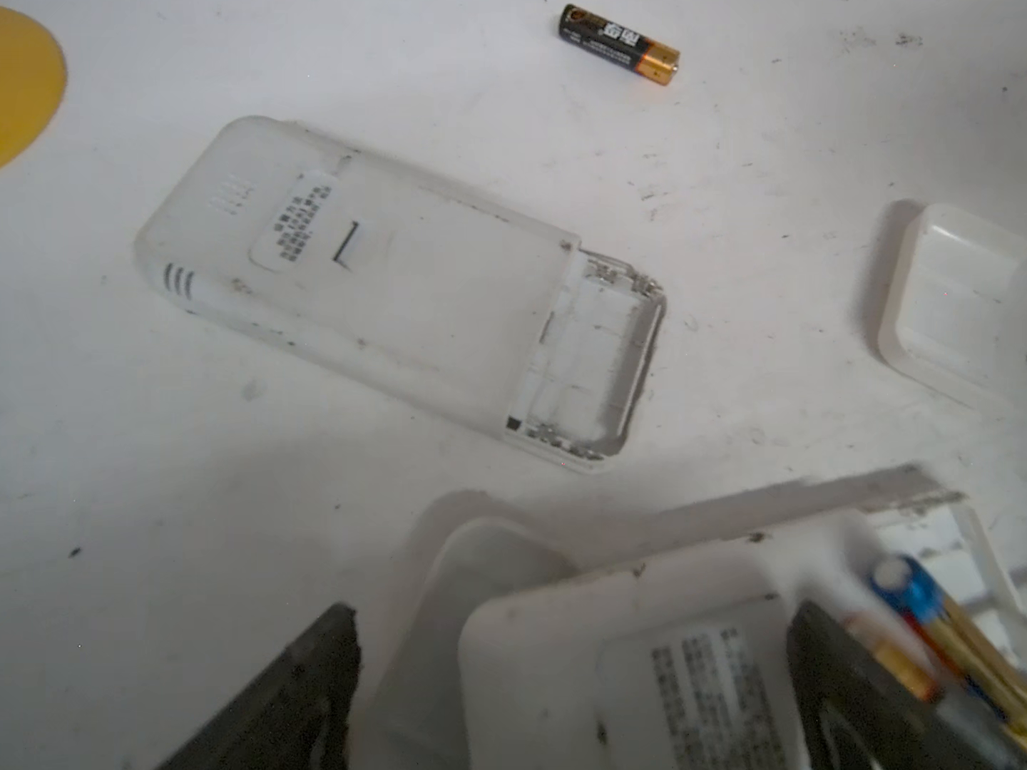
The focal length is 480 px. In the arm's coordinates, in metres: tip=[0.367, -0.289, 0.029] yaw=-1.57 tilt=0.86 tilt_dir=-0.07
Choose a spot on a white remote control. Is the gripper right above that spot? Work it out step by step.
White remote control: at (633, 666)
Where the gripper would land: (562, 625)
Gap right in the image ≈ 0.014 m
Gap up in the image ≈ -0.007 m
Image right, in the arm's axes = (cos(yaw), sin(yaw)) = (cos(-1.57), sin(-1.57)) = (0.001, -1.000)
Image up, in the arm's axes = (-sin(yaw), cos(yaw)) = (1.000, 0.001)
Move = gap right · image right + gap up · image up = 0.014 · (0.001, -1.000) + (-0.007) · (1.000, 0.001) = (-0.007, -0.014) m
Goal = tip + move = (0.367, -0.289) + (-0.007, -0.014) = (0.360, -0.303) m
Length of the move = √((-0.007)² + (-0.014)²) = 0.016 m
Lined up (within 0.02 m)? 0.016 < 0.02, so yes
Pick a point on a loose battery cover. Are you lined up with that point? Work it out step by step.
Loose battery cover: at (953, 304)
Where the gripper would land: (562, 625)
Gap right in the image ≈ 0.120 m
Gap up in the image ≈ 0.078 m
Image right, in the arm's axes = (cos(yaw), sin(yaw)) = (cos(-1.57), sin(-1.57)) = (0.001, -1.000)
Image up, in the arm's axes = (-sin(yaw), cos(yaw)) = (1.000, 0.001)
Move = gap right · image right + gap up · image up = 0.120 · (0.001, -1.000) + 0.078 · (1.000, 0.001) = (0.078, -0.120) m
Goal = tip + move = (0.367, -0.289) + (0.078, -0.120) = (0.445, -0.409) m
Length of the move = √(0.078² + (-0.120)²) = 0.143 m
Lined up (within 0.02 m)? 0.143 ≥ 0.02, so no
